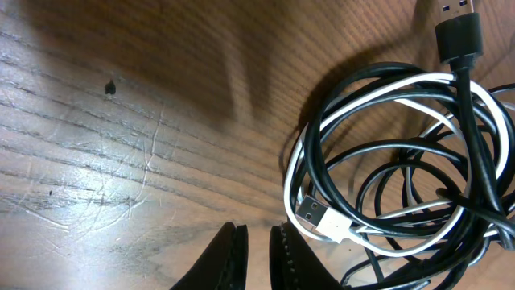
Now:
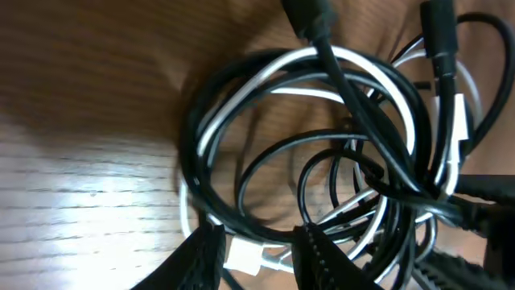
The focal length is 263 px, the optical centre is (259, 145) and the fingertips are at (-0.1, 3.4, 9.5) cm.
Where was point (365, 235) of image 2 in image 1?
[436, 236]
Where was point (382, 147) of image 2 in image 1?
[483, 169]
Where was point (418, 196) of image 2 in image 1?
[496, 213]
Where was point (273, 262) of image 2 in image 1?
[356, 237]
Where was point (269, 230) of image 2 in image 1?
[355, 211]
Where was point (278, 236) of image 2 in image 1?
[362, 217]
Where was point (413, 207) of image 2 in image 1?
[489, 221]
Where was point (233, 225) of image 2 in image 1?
[330, 198]
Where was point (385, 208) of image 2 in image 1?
[459, 218]
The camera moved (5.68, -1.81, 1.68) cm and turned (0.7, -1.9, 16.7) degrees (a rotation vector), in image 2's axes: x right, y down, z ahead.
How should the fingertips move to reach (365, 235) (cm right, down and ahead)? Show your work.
In image 1: (436, 236)
Lens distortion: small
Without the rotation = (436, 236) rotated by (-0.7, 1.9, -16.7) degrees = (469, 184)
Disparity in x = 469 - 365 = 104 px
Pixels from centre = 469 - 259 = 210 px
Depth = (focal length × move right - pixels from centre × move ahead) / disparity = (263 × 5.68 - 210 × 1.68) / 104 = (1493.84 - 352.8) / 104 = 1141.04 / 104 = 11.0 cm
Right of the camera = (x - centre x) × depth / focal length = (365 - 259) × 11.0 / 263 = 4.4 cm
Down from the camera = (y - centre y) × depth / focal length = (235 - 145) × 11.0 / 263 = 3.8 cm
Offset = (right, down, depth) - fingertips = (4.4, 3.8, 11.0) - (-0.1, 3.4, 9.5) = (4.5, 0.4, 1.5) cm
Would the fingertips close on that exact spot? maybe
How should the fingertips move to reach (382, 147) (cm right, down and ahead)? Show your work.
In image 1: (483, 169)
Lens distortion: small
Without the rotation = (483, 169) rotated by (-0.7, 1.9, -16.7) degrees = (496, 104)
Disparity in x = 496 - 382 = 114 px
Pixels from centre = 496 - 259 = 237 px
Depth = (focal length × move right - pixels from centre × move ahead) / disparity = (263 × 5.68 - 237 × 1.68) / 114 = (1493.84 - 398.16) / 114 = 1095.68 / 114 = 9.6 cm
Right of the camera = (x - centre x) × depth / focal length = (382 - 259) × 9.6 / 263 = 4.5 cm
Down from the camera = (y - centre y) × depth / focal length = (147 - 145) × 9.6 / 263 = 0.1 cm
Offset = (right, down, depth) - fingertips = (4.5, 0.1, 9.6) - (-0.1, 3.4, 9.5) = (4.6, -3.3, 0.1) cm
Would the fingertips close on that exact spot? no
